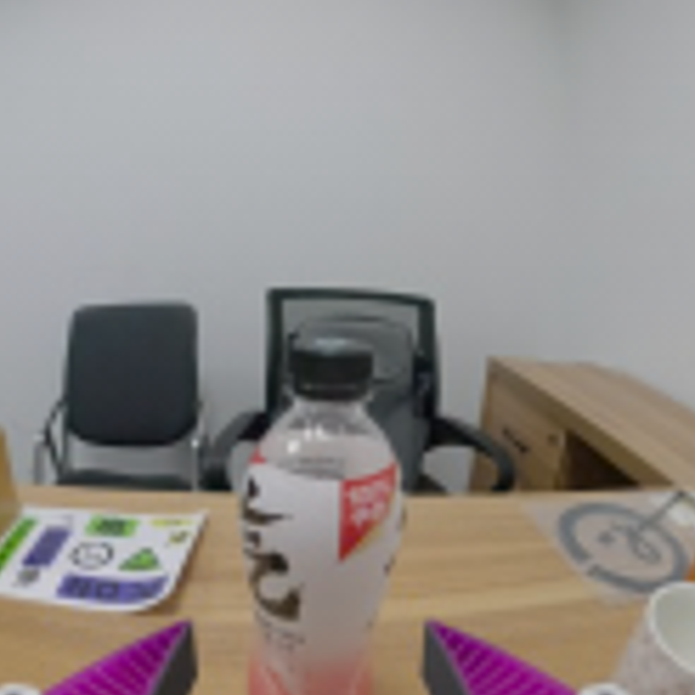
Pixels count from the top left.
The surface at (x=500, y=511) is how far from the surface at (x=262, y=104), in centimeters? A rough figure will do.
140cm
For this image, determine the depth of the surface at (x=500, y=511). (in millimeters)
483mm
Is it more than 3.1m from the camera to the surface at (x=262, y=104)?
no
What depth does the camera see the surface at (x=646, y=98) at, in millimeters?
1141mm
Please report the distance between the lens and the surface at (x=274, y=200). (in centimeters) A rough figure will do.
149cm
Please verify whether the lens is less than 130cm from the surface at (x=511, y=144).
no
